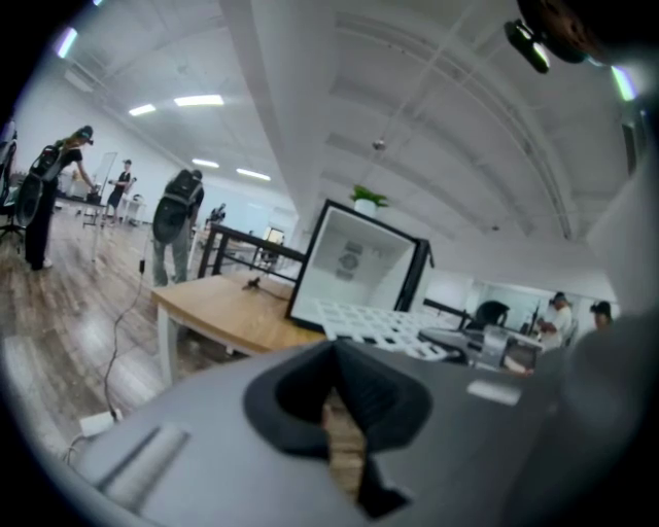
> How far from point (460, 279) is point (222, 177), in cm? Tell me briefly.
Measured in 3D, the distance from point (222, 177) to point (460, 279) is 851.2 centimetres.
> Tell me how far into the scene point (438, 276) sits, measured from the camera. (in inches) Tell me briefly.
The distance from the camera to point (438, 276) is 171.0 inches.
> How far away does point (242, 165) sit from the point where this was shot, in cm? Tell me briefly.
In camera coordinates, point (242, 165) has a depth of 369.7 centimetres.
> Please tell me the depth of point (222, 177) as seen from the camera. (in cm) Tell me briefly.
The range from the camera to point (222, 177) is 439.7 centimetres.
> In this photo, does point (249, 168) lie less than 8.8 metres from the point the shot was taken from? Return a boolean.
True
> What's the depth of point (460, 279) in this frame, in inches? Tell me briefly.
Point (460, 279) has a depth from the camera of 150.7 inches.
